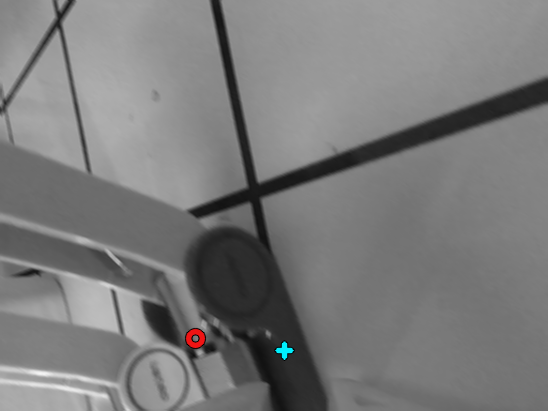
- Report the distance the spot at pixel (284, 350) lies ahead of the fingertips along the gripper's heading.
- 12 mm
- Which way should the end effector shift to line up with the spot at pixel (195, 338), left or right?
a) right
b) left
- b
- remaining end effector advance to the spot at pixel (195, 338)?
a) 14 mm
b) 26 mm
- a
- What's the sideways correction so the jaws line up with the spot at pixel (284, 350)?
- 3 mm to the left
